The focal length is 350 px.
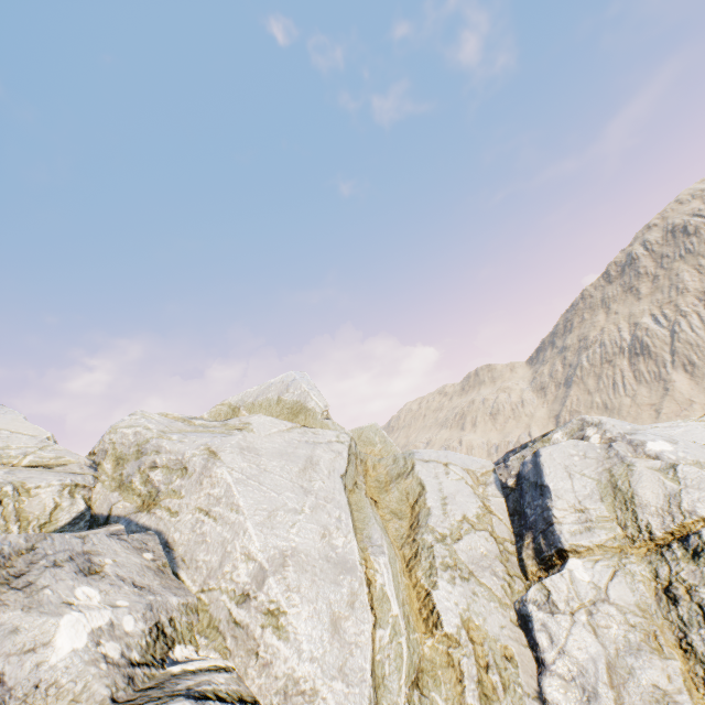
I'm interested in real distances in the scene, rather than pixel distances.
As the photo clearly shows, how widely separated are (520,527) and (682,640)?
12.9 feet

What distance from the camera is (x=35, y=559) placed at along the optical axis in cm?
580

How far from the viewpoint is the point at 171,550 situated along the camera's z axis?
705cm

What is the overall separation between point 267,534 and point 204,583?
130 centimetres

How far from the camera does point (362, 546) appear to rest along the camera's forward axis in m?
7.74

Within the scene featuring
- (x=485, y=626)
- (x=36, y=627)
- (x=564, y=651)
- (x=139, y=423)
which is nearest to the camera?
(x=36, y=627)

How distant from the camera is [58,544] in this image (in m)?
6.21

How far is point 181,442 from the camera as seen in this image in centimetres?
906

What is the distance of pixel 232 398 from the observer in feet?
42.1

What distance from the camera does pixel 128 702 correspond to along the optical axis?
4602mm

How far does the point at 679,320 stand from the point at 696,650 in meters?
71.4

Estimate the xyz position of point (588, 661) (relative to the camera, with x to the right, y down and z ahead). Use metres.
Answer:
(4.12, 5.38, 6.14)

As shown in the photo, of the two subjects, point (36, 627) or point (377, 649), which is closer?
point (36, 627)

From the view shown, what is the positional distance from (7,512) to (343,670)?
7.67 metres

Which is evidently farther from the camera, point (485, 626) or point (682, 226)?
point (682, 226)

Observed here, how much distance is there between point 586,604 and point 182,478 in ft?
29.1

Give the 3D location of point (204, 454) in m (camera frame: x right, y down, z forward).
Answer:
(-3.56, 2.45, 8.48)

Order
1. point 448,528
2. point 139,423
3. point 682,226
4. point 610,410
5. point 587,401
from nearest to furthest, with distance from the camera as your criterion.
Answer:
point 448,528
point 139,423
point 610,410
point 587,401
point 682,226

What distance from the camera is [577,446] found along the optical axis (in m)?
9.83

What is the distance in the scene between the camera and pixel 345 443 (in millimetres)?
10719

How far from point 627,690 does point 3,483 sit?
12.7m

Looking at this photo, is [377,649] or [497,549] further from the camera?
[497,549]

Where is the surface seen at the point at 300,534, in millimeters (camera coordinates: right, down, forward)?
(-1060, 3693, 7141)
